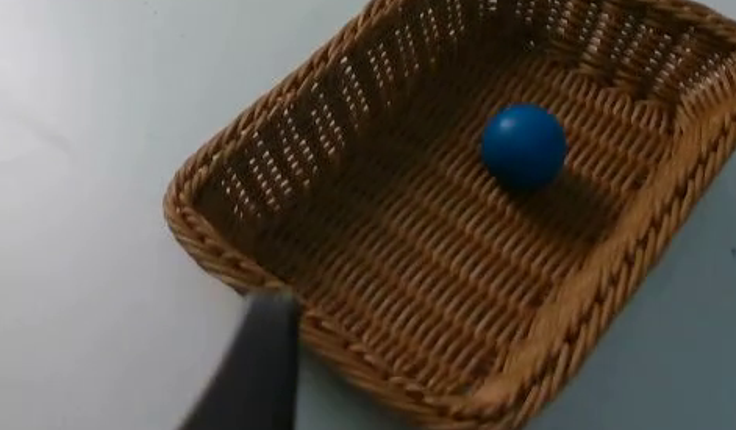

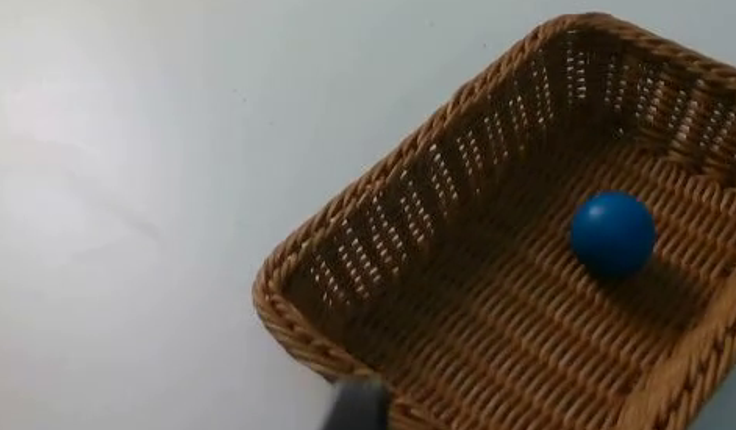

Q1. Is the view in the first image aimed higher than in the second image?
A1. no

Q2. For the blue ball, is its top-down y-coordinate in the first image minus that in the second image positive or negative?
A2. negative

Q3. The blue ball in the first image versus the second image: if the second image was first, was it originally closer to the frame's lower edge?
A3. yes

